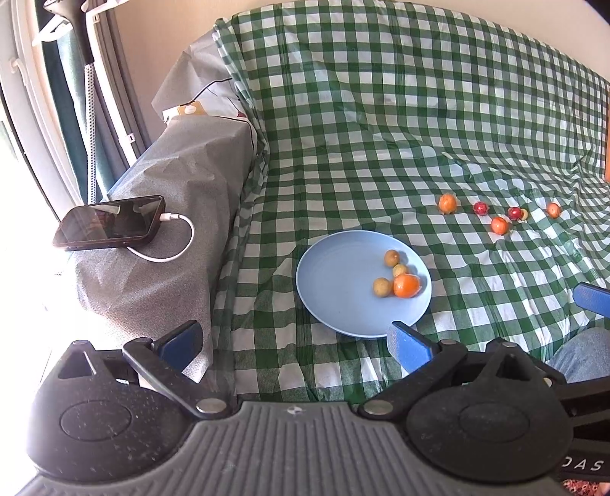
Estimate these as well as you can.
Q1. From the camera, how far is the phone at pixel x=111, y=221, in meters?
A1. Approx. 0.285 meters.

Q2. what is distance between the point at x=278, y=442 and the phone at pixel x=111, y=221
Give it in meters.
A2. Approx. 0.331 meters.

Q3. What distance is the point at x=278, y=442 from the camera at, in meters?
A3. Approx. 0.049 meters.

